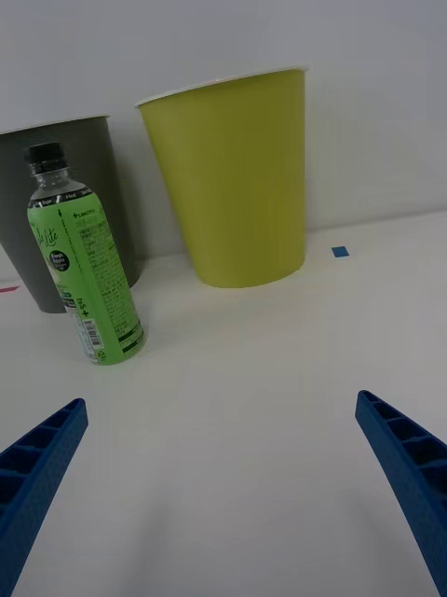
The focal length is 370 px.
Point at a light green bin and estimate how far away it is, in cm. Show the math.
Location: (233, 177)
Edges: (219, 82), (260, 285)
Size in pixels = √((260 − 219)² + (285 − 82)²) = 207 px
True size ≈ 23.1 cm
Distance from the camera = focal length × true size ÷ size in pixels = 370 × 23.1 ÷ 207 = 41.3 cm
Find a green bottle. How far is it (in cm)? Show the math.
Location: (83, 271)
Edges: (37, 144), (124, 360)
Size in pixels = √((124 − 37)² + (360 − 144)²) = 233 px
True size ≈ 20.8 cm
Distance from the camera = focal length × true size ÷ size in pixels = 370 × 20.8 ÷ 233 = 33.0 cm
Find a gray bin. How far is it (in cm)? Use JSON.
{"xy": [99, 163], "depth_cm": 45.8}
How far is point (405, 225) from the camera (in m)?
0.563
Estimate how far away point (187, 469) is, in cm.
24.2
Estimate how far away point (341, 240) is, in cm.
55.6
